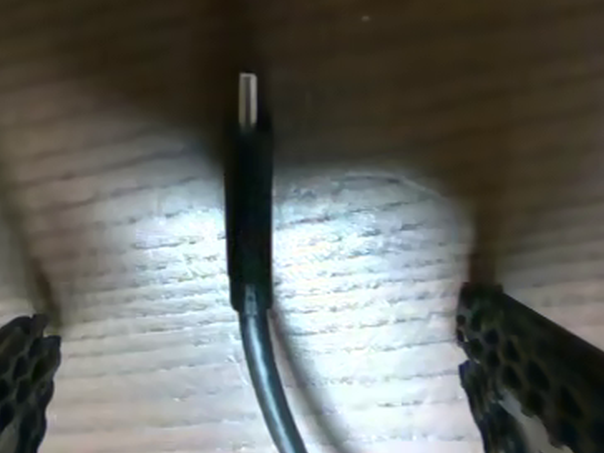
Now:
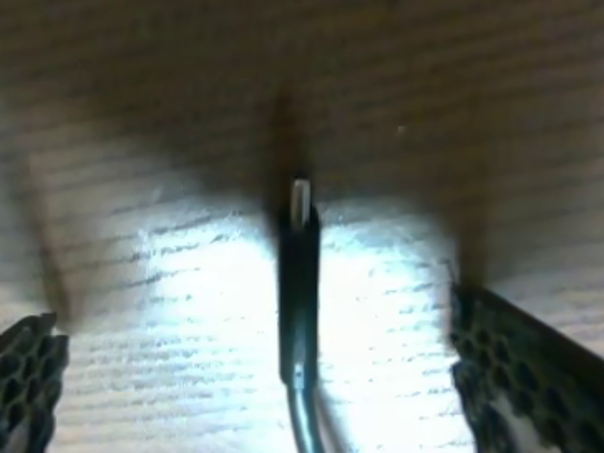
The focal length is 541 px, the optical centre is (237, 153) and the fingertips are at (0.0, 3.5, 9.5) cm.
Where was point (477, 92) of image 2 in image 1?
out of view
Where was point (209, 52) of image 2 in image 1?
out of view
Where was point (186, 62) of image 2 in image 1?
out of view
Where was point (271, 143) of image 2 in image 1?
[217, 36]
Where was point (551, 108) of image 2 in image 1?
out of view
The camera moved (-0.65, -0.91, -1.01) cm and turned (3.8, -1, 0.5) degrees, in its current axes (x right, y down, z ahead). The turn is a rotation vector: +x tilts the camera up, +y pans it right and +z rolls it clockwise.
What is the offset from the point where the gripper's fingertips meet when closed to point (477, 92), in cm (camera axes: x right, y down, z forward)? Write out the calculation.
Match in image 1: out of view, so can't triangulate
Depth: about 7.6 cm
Right of the camera = (x - centre x) * depth / focal length = (477 - 237) * 7.6 / 541 = 3.4 cm
Down from the camera = (y - centre y) * depth / focal length = (92 - 153) * 7.6 / 541 = -0.9 cm
Offset = (right, down, depth) - fingertips = (3.4, -0.9, 7.6) - (0.0, 3.5, 9.5) = (3.4, -4.4, -1.9) cm
Would closing now pinch that exact spot? no
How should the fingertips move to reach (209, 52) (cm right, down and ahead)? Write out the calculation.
Match in image 1: out of view, so can't triangulate
Depth: about 7.6 cm
Right of the camera = (x - centre x) * depth / focal length = (209 - 237) * 7.6 / 541 = -0.4 cm
Down from the camera = (y - centre y) * depth / focal length = (52 - 153) * 7.6 / 541 = -1.4 cm
Offset = (right, down, depth) - fingertips = (-0.4, -1.4, 7.6) - (0.0, 3.5, 9.5) = (-0.4, -4.9, -1.9) cm
Would closing now pinch that exact spot? no
